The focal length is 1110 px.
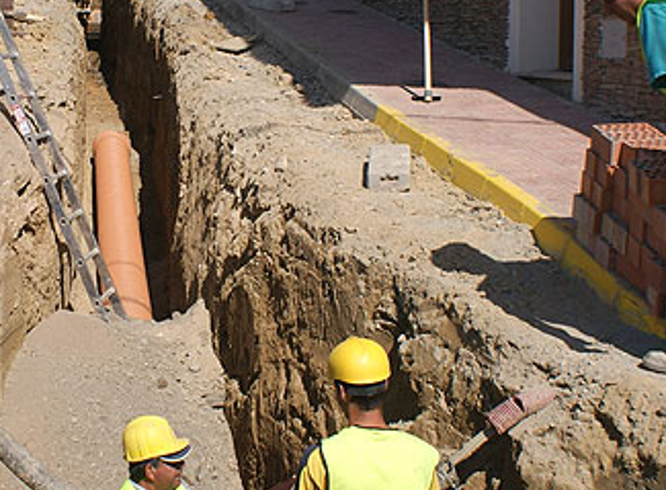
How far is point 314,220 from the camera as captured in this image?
643 cm

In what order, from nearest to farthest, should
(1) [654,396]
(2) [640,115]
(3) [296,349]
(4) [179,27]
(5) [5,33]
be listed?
(1) [654,396], (3) [296,349], (2) [640,115], (5) [5,33], (4) [179,27]

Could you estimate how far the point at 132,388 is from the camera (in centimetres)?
719

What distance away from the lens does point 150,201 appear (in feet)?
44.9

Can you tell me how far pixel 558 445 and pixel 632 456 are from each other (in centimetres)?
27

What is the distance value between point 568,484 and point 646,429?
0.34 metres

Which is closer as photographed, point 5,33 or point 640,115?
point 640,115

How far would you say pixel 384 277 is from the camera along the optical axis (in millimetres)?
5530

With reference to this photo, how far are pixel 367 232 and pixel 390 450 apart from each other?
2.46 m

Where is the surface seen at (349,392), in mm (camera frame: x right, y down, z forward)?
(52, 485, 3722)

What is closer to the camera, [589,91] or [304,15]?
[589,91]

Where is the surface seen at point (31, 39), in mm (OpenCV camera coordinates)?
(-3195, -2168, 11444)

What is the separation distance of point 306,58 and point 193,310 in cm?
302

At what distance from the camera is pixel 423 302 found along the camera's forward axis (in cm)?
519

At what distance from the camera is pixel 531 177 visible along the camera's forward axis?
21.3ft

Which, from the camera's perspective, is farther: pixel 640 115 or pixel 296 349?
pixel 640 115

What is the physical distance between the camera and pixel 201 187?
9051 mm

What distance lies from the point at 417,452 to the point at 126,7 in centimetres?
1414

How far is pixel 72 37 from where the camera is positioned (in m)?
12.4

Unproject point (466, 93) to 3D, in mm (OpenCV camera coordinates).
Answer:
(1069, -1221, 8905)

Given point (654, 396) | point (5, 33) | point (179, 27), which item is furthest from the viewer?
point (179, 27)

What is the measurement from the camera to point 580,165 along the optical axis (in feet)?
22.3

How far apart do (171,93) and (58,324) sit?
427 centimetres
